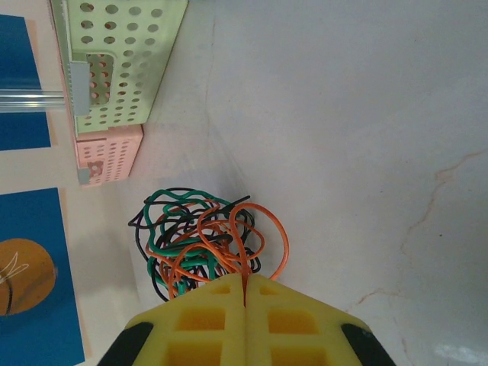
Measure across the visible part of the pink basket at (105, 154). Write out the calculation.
Physical size: about 8.1 cm
Opposite edges: (77, 159), (136, 153)
Size in pixels = sqrt((136 - 77)^2 + (159 - 153)^2) = 59 px
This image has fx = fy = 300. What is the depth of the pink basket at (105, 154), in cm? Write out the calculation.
Distance from the camera = focal length * physical size / size in pixels = 300 * 8.1 / 59 = 41.2 cm
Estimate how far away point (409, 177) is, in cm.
9.6
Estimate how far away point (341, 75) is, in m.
0.113
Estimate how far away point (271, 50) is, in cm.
14.7
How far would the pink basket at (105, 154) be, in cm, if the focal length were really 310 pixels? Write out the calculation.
Distance from the camera = focal length * physical size / size in pixels = 310 * 8.1 / 59 = 42.6 cm
